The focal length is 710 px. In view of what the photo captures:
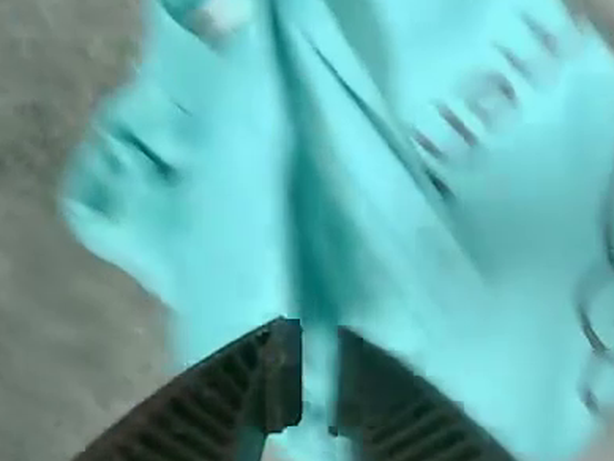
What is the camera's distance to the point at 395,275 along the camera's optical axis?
0.197 meters

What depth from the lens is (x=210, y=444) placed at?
99mm

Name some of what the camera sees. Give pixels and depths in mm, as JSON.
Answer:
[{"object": "teal shirt", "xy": [433, 147], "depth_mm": 190}]

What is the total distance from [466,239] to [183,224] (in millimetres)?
79

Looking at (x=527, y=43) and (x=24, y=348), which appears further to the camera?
(x=24, y=348)

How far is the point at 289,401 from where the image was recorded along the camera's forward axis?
0.121 metres

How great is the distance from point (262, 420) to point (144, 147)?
0.354 feet

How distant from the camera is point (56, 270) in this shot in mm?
216

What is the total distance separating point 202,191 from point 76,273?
4.8 centimetres

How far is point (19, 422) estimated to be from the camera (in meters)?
0.230

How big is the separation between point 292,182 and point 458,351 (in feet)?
0.220

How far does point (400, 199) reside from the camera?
19.2 cm

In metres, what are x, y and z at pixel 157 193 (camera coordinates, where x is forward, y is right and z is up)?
(0.204, -0.042, 0.011)

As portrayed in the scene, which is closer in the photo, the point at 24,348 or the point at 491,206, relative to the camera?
the point at 491,206

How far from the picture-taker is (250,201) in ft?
0.638

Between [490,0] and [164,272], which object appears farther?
[164,272]

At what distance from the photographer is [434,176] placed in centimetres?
19.2

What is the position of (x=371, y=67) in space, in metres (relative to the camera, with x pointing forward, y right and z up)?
(0.187, 0.017, 0.043)
